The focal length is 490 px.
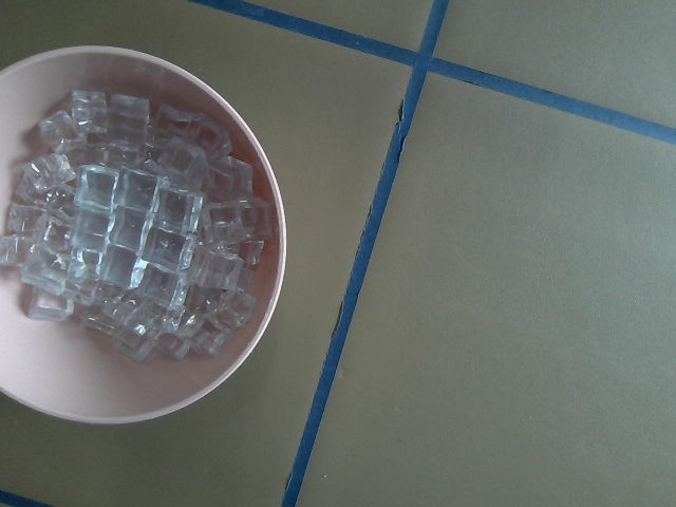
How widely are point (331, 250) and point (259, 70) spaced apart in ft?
0.450

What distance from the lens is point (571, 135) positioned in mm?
342

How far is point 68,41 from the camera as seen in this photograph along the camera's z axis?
1.133 ft

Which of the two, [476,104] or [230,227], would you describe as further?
[476,104]

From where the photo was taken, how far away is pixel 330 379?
14.20 inches

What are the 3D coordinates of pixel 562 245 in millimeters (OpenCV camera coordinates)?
(159, -5, 349)

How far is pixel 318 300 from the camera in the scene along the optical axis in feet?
1.169

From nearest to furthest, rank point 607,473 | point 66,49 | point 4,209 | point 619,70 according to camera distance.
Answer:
point 66,49
point 4,209
point 619,70
point 607,473

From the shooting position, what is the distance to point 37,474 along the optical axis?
0.372m

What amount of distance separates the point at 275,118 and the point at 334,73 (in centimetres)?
5.2

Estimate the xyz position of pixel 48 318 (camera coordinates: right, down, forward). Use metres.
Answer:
(-0.189, 0.043, 0.317)

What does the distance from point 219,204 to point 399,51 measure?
0.166m

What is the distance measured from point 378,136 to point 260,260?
0.124m

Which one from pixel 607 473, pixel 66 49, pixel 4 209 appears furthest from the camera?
pixel 607 473

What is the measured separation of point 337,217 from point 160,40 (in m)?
0.176

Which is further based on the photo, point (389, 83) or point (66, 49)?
point (389, 83)

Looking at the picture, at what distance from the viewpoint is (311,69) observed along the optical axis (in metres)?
0.343

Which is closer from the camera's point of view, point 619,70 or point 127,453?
point 619,70

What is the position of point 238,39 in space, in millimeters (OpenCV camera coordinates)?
(-71, -149, 342)

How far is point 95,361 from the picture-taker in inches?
12.37

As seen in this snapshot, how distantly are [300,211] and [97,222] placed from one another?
0.431 ft

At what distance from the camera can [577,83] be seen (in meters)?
0.339

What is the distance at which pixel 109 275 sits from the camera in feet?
0.996
